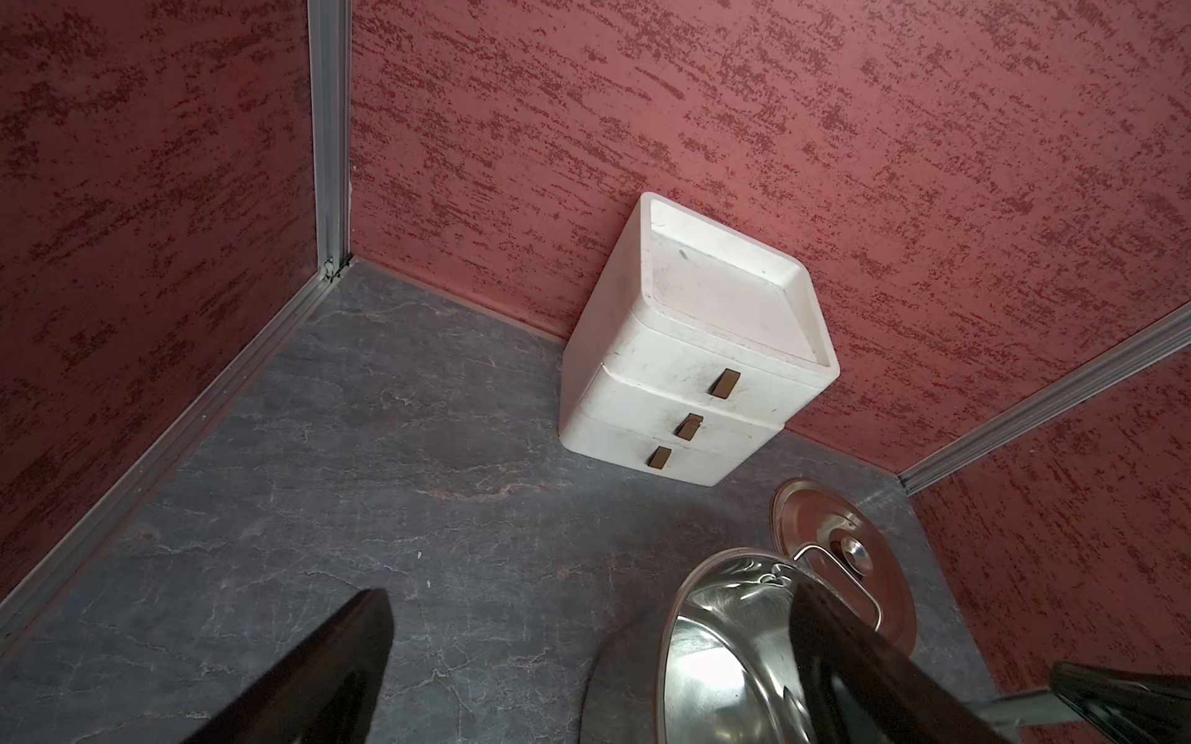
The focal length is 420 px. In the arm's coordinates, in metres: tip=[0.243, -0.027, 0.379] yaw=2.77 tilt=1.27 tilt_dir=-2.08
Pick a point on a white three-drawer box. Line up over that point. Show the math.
White three-drawer box: pixel (701, 354)
Spot straight below the gripper: below the picture
Gap right in the picture ≈ 0.196 m
Gap up in the picture ≈ 0.301 m
Picture right, in the arm's axes = (cos(yaw), sin(yaw)) = (cos(2.77), sin(2.77)) = (-0.932, 0.363)
Picture up, in the arm's axes = (-sin(yaw), cos(yaw)) = (-0.363, -0.932)
Move = gap right * picture right + gap up * picture up = 0.196 * (-0.932, 0.363) + 0.301 * (-0.363, -0.932) = (-0.292, -0.209) m
Goal = tip + move = (0.243, -0.027) + (-0.292, -0.209) = (-0.049, -0.236) m
Length of the move = sqrt((-0.292)^2 + (-0.209)^2) = 0.359 m
Lined up before moving (within 0.02 m)? 0.359 >= 0.02, so no
